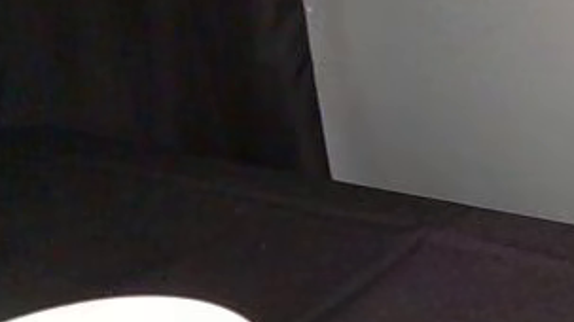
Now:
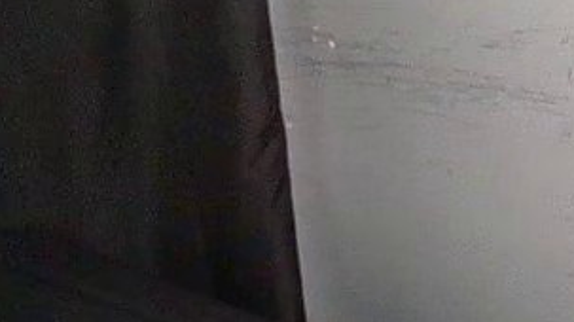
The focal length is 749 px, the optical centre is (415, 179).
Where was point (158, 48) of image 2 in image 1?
out of view
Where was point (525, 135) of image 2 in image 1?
out of view
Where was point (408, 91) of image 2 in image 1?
out of view
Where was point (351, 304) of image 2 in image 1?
hidden
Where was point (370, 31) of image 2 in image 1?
out of view
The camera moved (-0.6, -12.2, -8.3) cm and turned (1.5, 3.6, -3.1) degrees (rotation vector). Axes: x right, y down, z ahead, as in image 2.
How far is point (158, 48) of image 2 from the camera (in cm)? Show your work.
Match in image 1: out of view, so can't triangulate
Estimated depth ≈ 88.3 cm
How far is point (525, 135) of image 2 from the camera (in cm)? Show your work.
Match in image 1: out of view, so can't triangulate
Estimated depth ≈ 78.8 cm
